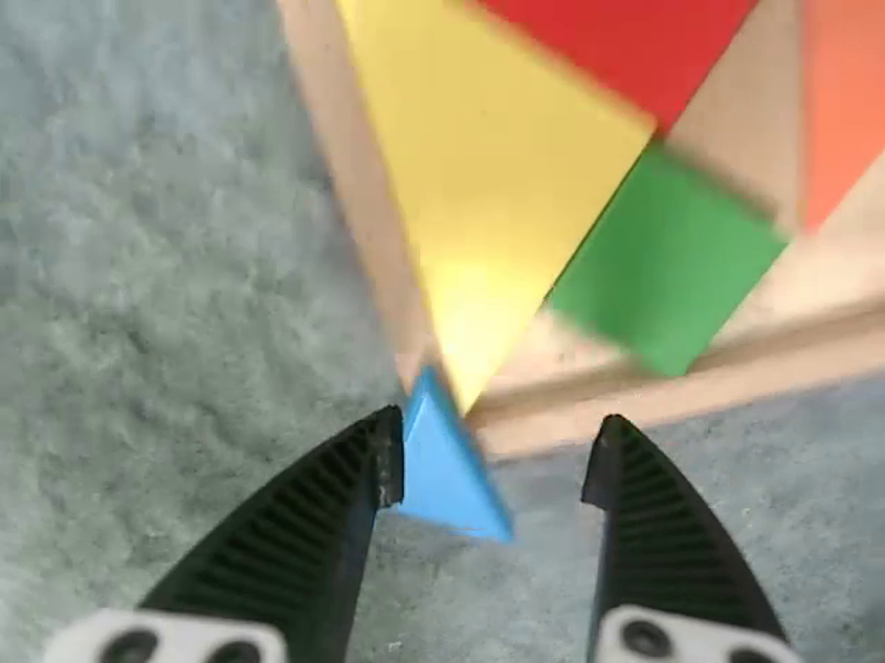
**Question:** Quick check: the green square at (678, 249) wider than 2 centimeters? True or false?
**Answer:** true

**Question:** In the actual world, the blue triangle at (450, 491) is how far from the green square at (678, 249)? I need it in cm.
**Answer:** roughly 7.4 centimeters

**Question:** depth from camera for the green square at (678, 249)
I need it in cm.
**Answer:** roughly 12.4 centimeters

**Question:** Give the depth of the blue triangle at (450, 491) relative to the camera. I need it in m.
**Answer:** roughly 0.146 meters

